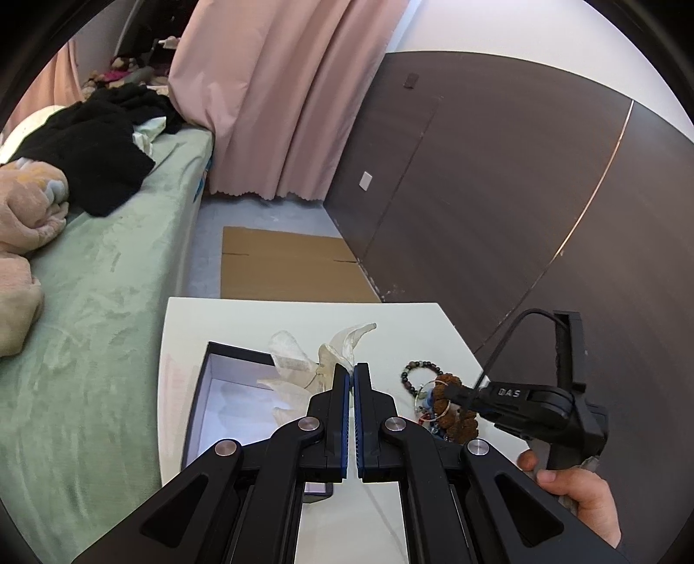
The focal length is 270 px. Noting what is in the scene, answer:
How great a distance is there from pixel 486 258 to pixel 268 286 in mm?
785

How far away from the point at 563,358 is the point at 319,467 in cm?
21.4

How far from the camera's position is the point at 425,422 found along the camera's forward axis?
0.28m

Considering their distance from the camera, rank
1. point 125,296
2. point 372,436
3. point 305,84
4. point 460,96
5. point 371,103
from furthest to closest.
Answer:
point 371,103, point 305,84, point 460,96, point 125,296, point 372,436

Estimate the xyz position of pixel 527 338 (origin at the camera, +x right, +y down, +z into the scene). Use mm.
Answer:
(483, 100, 604)

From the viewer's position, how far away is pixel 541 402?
0.476ft

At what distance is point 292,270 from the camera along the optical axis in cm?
113.4

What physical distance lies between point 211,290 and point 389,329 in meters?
0.75

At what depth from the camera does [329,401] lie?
94 millimetres

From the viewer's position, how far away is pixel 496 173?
0.67 metres

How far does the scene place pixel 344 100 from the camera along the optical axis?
1191 mm

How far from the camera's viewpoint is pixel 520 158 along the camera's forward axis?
586 mm

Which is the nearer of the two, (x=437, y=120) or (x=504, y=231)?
(x=504, y=231)

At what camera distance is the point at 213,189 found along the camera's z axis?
1.23 m

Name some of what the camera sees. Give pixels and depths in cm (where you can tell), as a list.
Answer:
- dark wood wall [499,195]: 67.0 cm
- open dark box [217,391]: 22.0 cm
- green bed [100,282]

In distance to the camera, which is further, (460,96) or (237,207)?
(237,207)

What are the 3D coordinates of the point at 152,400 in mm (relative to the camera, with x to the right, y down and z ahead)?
(-189, 94, 192)

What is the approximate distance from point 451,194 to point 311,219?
0.94 m
